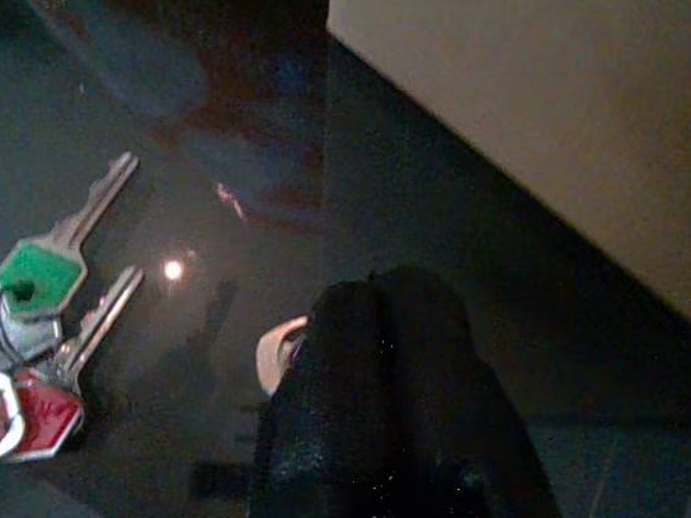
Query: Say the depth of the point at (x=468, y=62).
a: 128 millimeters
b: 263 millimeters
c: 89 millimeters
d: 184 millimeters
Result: a
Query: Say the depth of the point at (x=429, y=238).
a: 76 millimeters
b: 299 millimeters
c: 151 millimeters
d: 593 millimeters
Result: c
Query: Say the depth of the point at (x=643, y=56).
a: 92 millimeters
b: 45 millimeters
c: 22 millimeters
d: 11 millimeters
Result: a
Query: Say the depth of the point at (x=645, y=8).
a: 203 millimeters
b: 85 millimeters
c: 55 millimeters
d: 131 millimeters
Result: b
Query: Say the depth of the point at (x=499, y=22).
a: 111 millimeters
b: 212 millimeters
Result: a
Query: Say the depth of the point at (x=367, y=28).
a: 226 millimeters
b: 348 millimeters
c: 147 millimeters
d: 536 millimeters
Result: c
